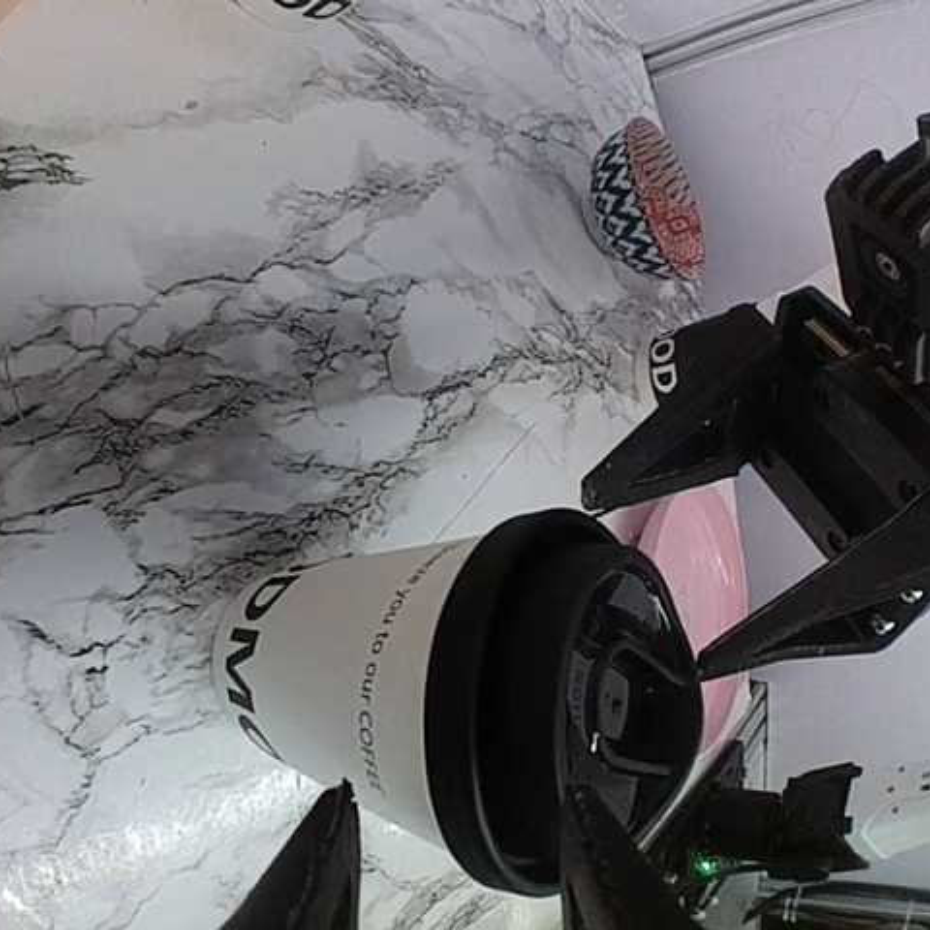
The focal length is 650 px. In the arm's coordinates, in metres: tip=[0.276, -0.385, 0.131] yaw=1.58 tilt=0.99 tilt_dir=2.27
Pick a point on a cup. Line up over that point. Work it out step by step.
Cup: at (374, 679)
Spot straight below the gripper: (145, 697)
Offset right in the picture ≈ 0.012 m
Offset up in the picture ≈ 0.018 m
Picture right, in the arm's axes = (cos(yaw), sin(yaw)) = (cos(1.58), sin(1.58)) = (-0.009, 1.000)
Picture up, in the arm's axes = (-sin(yaw), cos(yaw)) = (-1.000, -0.009)
Move = offset right × picture right + offset up × picture up = 0.012 × (-0.009, 1.000) + 0.018 × (-1.000, -0.009) = (-0.018, 0.012) m
Goal = tip + move = (0.276, -0.385) + (-0.018, 0.012) = (0.258, -0.373) m
Distance to move = √((-0.018)² + 0.012²) = 0.022 m
Already lined up (within 0.02 m)? 0.022 ≥ 0.02, so no
